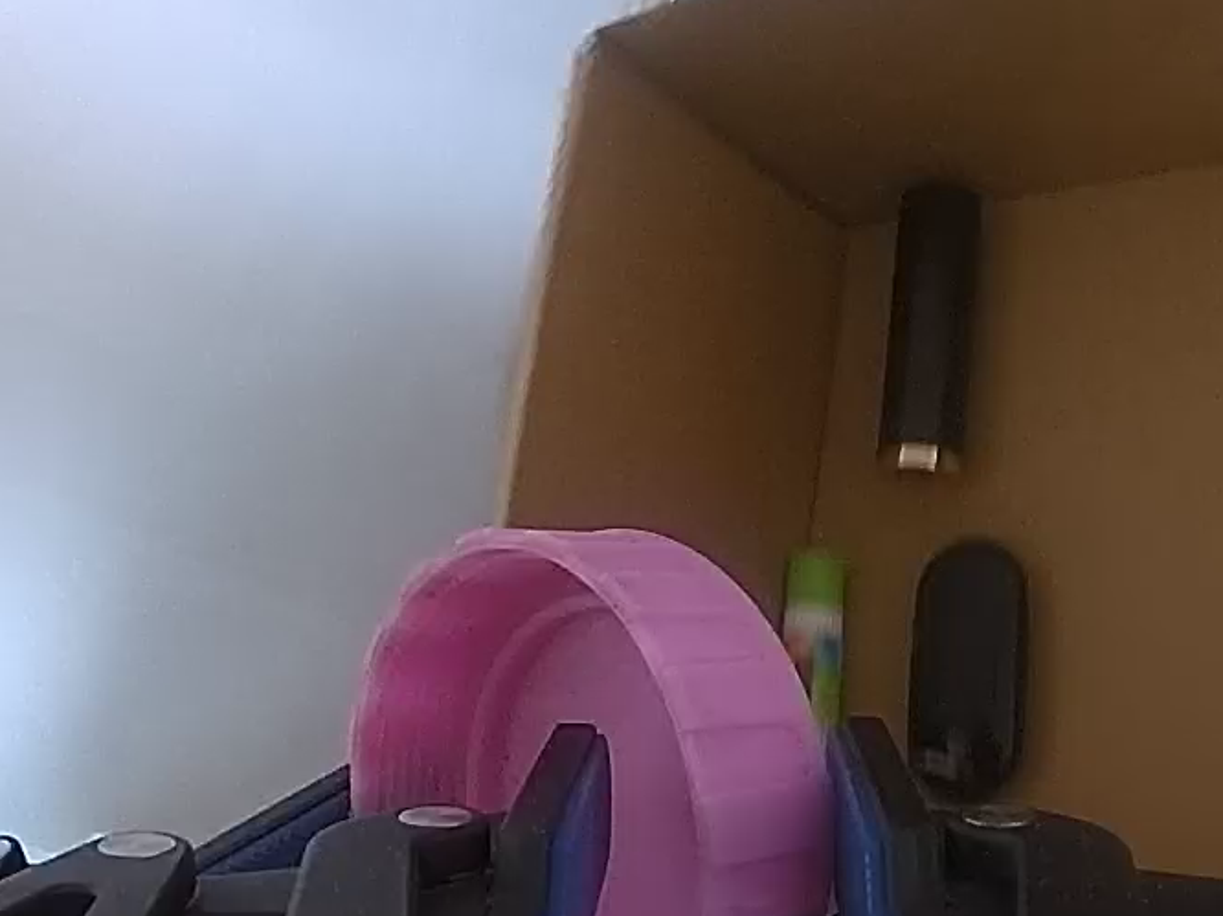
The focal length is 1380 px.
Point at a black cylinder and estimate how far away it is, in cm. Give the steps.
Position in the image: (928, 327)
Opposite edges: (919, 475), (946, 184)
Size in the image = √((946 − 919)² + (475 − 184)²) = 292 px
Physical size ≈ 7.7 cm
Distance from the camera = focal length × physical size / size in the image = 1380 × 7.7 / 292 = 36.4 cm
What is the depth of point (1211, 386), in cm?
30.8
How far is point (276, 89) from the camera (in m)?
0.869
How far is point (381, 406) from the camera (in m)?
0.951
